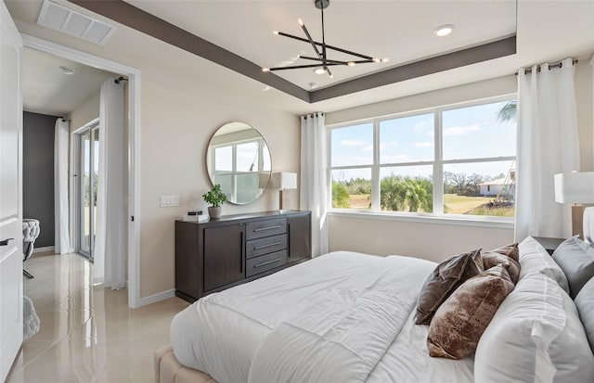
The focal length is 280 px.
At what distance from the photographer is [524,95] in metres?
3.16

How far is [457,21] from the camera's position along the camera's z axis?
102 inches

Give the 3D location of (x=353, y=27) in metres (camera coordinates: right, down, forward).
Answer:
(0.53, -1.55, 2.68)

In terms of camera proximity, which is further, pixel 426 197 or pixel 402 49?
pixel 426 197

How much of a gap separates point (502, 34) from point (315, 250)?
375 centimetres

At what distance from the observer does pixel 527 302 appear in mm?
977

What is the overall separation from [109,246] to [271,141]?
2.62 metres

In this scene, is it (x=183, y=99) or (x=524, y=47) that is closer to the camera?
(x=524, y=47)

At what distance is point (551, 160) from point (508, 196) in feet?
2.05

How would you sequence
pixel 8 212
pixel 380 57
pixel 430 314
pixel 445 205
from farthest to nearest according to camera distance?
pixel 445 205, pixel 380 57, pixel 8 212, pixel 430 314

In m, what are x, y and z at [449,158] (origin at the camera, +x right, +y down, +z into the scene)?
(2.08, -0.46, 3.88)

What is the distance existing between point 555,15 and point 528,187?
5.62ft

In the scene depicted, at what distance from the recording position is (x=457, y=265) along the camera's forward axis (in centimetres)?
142

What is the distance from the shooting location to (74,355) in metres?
2.06

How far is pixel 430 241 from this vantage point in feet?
12.8

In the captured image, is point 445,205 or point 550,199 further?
point 445,205

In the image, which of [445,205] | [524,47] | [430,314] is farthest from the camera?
[445,205]

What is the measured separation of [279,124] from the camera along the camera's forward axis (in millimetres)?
4715

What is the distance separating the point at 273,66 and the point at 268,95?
0.56 metres

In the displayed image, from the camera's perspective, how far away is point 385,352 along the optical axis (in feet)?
3.74

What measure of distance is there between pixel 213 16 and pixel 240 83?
1.08 m

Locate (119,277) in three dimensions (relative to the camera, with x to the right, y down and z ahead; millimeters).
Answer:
(-2166, 1052, 3463)

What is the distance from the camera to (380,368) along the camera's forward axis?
1038 millimetres
